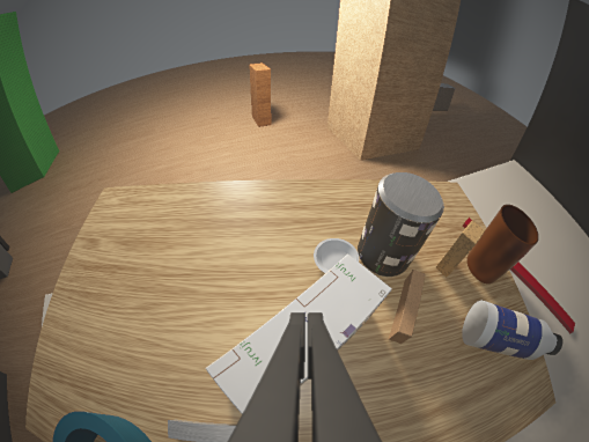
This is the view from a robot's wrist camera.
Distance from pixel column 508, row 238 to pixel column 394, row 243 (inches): 6.0 in
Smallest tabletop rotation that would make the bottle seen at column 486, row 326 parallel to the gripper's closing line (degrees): 24°
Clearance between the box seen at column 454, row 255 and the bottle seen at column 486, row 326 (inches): 2.1 in
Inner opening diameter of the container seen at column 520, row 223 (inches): 2.5 in
